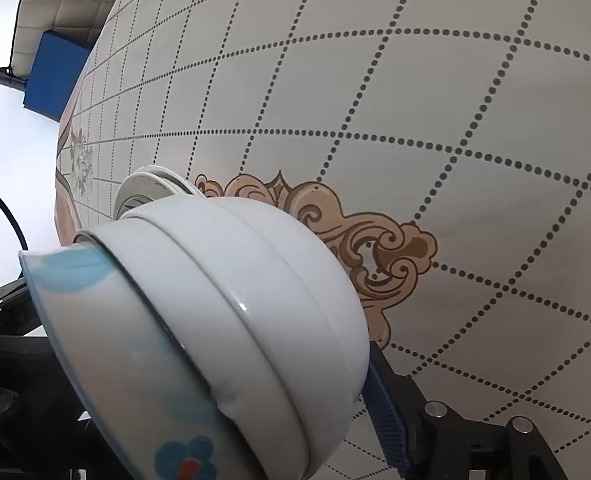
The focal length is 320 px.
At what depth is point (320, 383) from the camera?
0.07m

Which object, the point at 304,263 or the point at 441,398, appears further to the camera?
the point at 441,398

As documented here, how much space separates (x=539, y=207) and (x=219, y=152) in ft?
0.68

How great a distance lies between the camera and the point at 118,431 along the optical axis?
39 mm

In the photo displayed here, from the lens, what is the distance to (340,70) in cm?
15.1

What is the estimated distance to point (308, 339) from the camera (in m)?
0.07

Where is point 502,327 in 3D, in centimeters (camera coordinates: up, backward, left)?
(-4.2, -13.1, -10.6)

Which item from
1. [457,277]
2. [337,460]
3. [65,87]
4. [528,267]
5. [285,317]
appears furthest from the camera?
[65,87]

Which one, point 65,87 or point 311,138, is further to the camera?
point 65,87

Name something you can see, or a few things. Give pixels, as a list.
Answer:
- flowered bowl [185, 466]

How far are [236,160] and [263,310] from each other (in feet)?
0.56

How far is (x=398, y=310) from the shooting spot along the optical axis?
17.0 cm

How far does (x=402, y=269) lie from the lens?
16.2cm

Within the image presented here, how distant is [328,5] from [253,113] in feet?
0.28

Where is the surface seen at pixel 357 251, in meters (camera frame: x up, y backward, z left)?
(-0.006, -0.178, -0.035)

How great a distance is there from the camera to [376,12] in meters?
0.13

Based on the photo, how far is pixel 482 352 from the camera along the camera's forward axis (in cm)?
14.1

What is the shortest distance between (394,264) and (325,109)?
0.09 meters
